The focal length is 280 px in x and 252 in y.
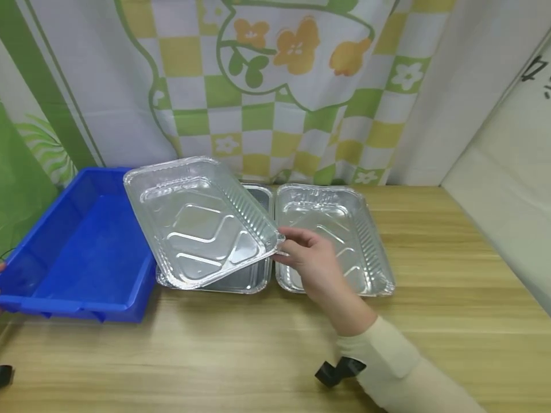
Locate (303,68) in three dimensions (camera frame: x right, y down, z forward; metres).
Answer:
(0.051, -0.293, 0.542)

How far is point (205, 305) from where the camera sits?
492mm

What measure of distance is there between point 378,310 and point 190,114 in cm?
56.3

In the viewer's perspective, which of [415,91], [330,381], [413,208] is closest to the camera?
[330,381]

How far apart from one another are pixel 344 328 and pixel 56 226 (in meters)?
0.57

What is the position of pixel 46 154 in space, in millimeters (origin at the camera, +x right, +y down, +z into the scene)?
(-571, -145, 624)

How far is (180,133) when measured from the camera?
603 mm

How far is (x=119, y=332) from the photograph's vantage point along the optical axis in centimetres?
44.0

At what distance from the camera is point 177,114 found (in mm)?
570

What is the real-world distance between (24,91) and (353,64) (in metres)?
0.65

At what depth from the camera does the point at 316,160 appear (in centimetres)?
69.4

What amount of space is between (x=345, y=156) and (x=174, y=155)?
439mm

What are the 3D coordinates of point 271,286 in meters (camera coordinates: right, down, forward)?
(-0.010, 0.170, 0.536)

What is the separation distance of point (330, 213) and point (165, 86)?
49.5 centimetres

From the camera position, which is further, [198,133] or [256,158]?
[256,158]

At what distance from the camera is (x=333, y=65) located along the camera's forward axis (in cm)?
51.2

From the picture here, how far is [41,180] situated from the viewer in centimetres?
59.4

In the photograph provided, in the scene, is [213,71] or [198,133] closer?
[213,71]

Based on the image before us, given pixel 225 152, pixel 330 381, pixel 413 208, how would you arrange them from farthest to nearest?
pixel 413 208
pixel 225 152
pixel 330 381

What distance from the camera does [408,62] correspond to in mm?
543

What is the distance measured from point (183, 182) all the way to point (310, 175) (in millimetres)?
326

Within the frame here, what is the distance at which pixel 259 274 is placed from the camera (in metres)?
0.55

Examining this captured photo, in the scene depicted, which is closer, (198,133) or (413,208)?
(198,133)
